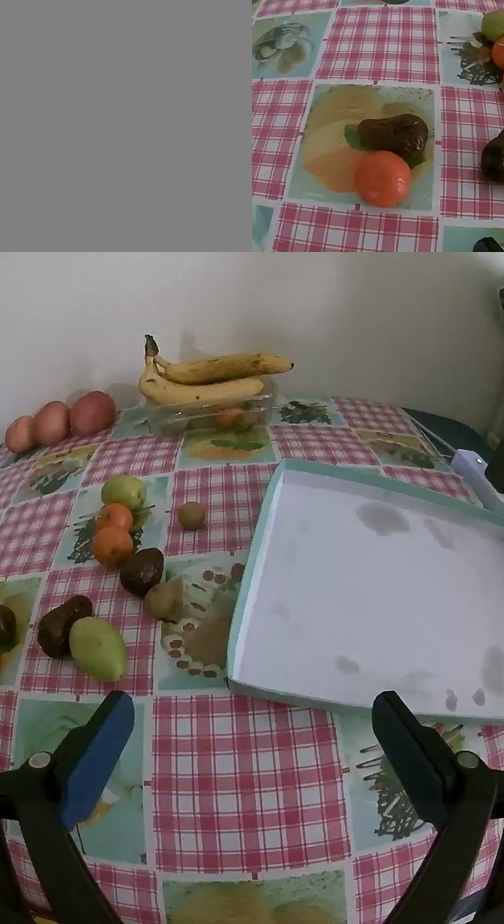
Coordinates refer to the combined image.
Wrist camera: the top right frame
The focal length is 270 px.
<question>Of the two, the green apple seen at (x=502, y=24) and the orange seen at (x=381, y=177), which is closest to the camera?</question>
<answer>Closer: the orange</answer>
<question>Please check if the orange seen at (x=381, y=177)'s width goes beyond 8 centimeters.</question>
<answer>no</answer>
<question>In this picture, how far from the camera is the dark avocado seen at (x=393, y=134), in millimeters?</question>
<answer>It's about 196 millimeters away.</answer>
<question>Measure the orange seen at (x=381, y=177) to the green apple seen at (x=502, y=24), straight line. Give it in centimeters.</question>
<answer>I get 20.7 centimeters.</answer>
